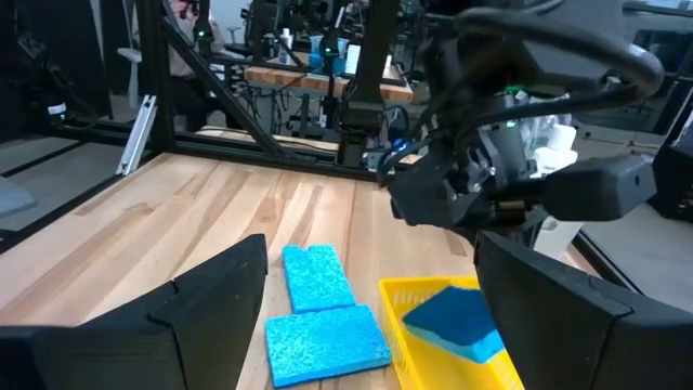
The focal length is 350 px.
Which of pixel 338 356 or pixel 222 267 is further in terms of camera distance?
pixel 338 356

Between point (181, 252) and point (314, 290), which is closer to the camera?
point (314, 290)

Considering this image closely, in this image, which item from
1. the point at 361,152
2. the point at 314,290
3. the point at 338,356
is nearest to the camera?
the point at 338,356

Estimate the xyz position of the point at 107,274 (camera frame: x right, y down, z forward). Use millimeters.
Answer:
(-253, 89, 373)

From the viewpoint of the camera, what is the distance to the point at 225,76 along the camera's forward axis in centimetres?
172.9

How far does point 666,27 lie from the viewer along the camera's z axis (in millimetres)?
3749

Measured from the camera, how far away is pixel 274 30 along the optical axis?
1821 mm

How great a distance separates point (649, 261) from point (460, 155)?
2634 millimetres

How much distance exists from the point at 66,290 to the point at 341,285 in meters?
0.274

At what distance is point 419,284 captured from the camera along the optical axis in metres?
0.339

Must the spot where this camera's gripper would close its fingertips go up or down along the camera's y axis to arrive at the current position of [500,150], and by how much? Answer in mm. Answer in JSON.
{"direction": "up", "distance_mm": 47}

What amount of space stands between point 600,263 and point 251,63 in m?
1.650

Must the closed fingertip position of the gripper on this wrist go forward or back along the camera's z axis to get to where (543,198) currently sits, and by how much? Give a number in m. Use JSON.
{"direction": "forward", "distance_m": 0.111}

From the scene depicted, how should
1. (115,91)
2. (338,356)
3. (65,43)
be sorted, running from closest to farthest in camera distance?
(338,356), (65,43), (115,91)

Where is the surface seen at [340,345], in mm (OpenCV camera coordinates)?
(-4, 136, 312)

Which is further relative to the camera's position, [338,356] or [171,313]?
[338,356]

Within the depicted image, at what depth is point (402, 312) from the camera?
13.53 inches

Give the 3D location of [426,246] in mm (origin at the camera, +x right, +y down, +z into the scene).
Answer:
(114, 77, 496)

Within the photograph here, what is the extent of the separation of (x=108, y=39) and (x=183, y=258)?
3813 millimetres

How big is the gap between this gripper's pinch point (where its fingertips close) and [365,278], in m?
0.321

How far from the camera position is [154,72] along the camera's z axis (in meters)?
0.603

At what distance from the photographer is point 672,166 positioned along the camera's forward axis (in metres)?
2.785

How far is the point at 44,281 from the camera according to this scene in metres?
0.352

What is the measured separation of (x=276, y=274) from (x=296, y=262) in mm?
26

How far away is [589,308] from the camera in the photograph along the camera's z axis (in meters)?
0.063

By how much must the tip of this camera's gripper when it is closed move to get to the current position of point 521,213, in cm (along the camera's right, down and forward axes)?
(11.1, -0.3, 13.1)

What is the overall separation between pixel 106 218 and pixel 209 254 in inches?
6.33
